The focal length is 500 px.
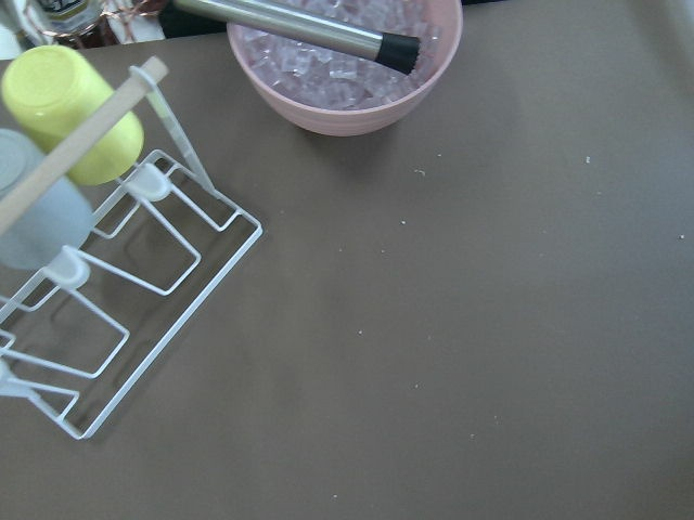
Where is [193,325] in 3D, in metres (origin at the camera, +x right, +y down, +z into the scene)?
(-0.134, 0.054, 0.439)

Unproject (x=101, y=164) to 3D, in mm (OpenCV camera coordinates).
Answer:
(-182, -73, 372)

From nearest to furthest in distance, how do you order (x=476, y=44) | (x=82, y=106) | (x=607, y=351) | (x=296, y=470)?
(x=82, y=106)
(x=296, y=470)
(x=607, y=351)
(x=476, y=44)

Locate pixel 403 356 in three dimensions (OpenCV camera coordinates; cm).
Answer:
(4.9, 8.1, 43.5)

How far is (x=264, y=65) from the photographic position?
17.65 inches

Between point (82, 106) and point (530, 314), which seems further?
point (530, 314)

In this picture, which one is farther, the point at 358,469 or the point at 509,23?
the point at 509,23

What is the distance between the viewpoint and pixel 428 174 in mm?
487

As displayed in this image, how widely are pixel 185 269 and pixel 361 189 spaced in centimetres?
17.8

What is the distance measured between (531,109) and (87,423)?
50.2 centimetres

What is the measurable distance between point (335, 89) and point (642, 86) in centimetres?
32.6

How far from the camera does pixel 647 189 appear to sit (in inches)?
19.23

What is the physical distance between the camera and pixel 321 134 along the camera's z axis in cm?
49.7

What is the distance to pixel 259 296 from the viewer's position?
44.8 cm

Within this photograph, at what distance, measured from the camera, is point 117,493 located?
1.305 feet

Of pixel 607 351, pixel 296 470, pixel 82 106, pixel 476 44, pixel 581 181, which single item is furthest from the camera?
pixel 476 44

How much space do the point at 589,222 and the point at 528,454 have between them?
0.22 m

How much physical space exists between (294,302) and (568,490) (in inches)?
10.77

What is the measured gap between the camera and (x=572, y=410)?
0.43 m

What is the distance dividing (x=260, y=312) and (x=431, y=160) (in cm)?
21.8

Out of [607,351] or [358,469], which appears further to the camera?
[607,351]

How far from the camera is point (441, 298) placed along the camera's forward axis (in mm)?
452

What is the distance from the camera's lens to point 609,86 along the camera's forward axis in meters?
0.52
